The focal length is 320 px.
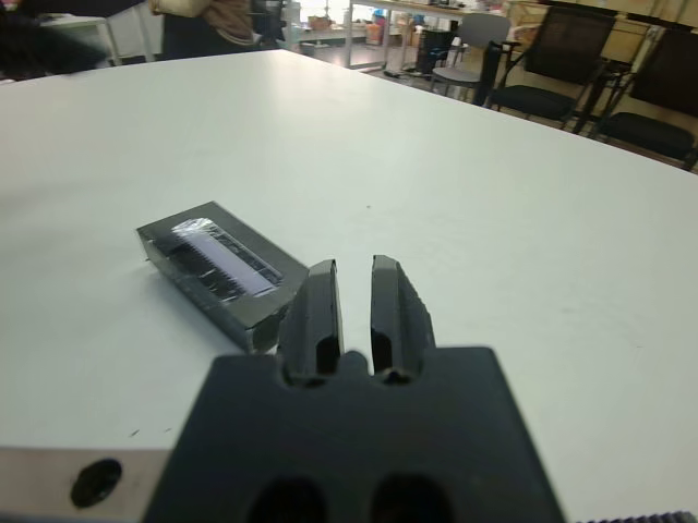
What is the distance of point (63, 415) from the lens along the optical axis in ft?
0.491

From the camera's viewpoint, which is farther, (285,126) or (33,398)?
(285,126)

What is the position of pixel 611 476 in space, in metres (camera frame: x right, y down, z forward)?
(0.118, 0.093, 0.149)

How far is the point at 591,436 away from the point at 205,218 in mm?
268

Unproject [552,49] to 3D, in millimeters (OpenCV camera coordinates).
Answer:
(1236, -1485, 2054)

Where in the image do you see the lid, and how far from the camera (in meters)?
(218,255), 0.206 meters

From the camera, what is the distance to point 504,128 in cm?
50.4

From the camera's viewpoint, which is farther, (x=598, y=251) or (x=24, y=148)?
(x=24, y=148)

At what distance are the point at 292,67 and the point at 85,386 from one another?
0.755 meters

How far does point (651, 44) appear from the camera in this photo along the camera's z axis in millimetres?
1817

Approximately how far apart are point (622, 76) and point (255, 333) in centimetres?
256.6

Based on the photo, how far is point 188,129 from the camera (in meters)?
0.419

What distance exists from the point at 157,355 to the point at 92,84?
63.8cm

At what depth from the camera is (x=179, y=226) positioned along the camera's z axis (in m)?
0.223

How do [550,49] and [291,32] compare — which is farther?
[291,32]

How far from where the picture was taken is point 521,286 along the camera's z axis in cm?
24.1

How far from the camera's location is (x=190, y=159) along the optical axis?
35.6cm

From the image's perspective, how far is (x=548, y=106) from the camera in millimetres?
1884
